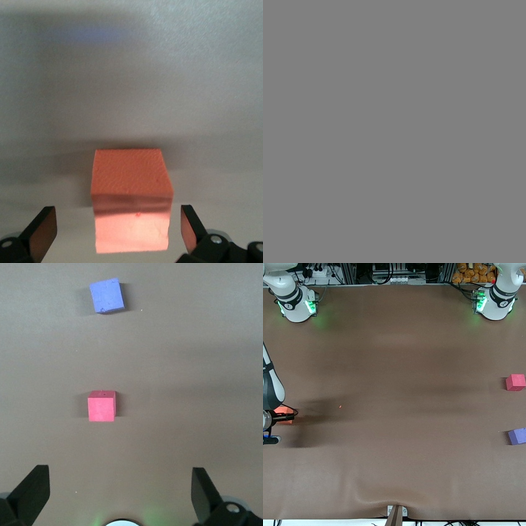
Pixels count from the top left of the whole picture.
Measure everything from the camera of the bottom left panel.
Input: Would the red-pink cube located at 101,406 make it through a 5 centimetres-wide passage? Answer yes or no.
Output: no
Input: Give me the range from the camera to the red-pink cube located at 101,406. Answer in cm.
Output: Maybe 56.5 centimetres.
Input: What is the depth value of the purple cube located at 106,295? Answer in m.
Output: Looks like 0.501 metres.
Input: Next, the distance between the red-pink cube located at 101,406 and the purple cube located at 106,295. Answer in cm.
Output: Somewhere around 24.4 centimetres.
